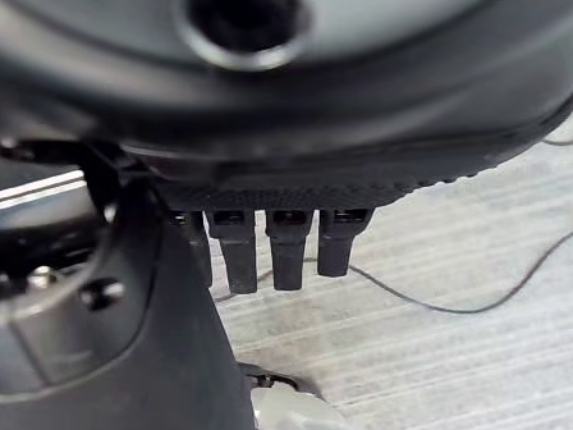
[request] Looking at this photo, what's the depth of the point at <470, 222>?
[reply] 64.5 centimetres
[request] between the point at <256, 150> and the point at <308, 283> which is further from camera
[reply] the point at <308, 283>
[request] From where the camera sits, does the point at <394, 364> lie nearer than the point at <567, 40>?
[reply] no
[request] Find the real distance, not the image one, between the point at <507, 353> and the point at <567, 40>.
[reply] 65.0 centimetres
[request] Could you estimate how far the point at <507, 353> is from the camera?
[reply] 58.7 centimetres
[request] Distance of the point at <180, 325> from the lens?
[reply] 6.6 centimetres
